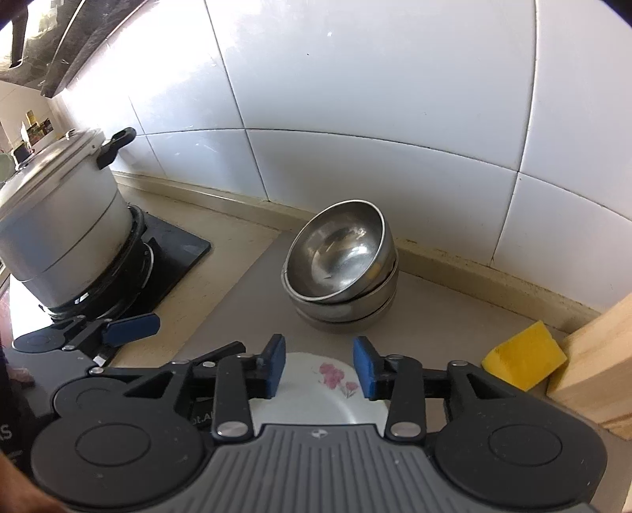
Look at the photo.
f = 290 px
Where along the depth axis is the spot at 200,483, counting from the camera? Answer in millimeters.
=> around 38 mm
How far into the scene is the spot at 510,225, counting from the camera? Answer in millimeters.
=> around 240 mm
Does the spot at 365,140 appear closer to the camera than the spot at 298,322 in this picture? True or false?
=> true
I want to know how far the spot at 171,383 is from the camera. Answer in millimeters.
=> around 71 mm
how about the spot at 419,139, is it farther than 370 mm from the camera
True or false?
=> false
